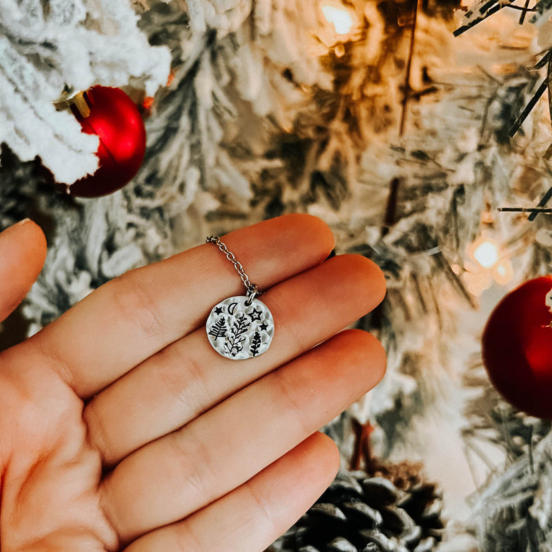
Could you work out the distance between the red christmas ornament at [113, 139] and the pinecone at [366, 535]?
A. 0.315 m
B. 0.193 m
B
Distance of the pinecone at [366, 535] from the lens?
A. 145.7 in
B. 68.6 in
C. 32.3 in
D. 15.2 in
D
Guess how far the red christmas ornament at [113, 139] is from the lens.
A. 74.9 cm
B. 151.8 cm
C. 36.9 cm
C
